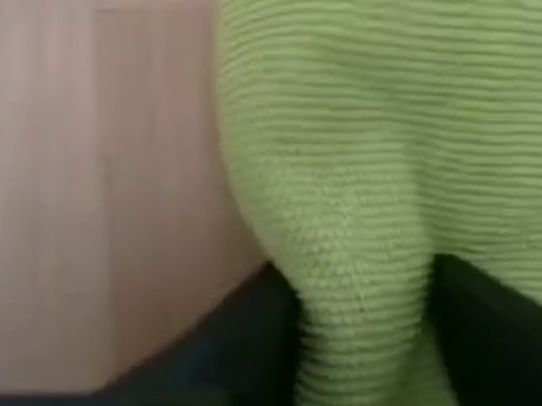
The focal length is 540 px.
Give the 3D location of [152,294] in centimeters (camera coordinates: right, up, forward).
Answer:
(-2.0, -1.6, 9.7)

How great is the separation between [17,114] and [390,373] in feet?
0.259

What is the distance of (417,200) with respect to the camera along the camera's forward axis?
102 millimetres

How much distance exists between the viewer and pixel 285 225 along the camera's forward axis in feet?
0.308

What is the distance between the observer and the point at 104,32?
98 millimetres

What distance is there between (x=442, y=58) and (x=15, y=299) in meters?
0.089

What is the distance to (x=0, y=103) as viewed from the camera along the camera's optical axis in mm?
96

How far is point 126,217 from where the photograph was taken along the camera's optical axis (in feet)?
0.318

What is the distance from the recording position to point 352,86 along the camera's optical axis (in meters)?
0.100

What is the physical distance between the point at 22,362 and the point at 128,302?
2.1 centimetres

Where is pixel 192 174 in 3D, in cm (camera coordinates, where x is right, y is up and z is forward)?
(-1.4, 0.5, 10.0)

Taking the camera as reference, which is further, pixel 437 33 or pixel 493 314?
pixel 437 33

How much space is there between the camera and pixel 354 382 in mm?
92

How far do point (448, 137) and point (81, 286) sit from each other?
73 millimetres

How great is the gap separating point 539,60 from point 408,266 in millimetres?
51

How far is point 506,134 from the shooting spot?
10.4 centimetres

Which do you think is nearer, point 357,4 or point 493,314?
point 493,314

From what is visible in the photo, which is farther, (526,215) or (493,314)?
(526,215)

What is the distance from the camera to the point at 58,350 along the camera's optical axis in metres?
0.098

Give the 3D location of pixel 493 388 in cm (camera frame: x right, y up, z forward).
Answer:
(3.3, -2.7, 7.6)
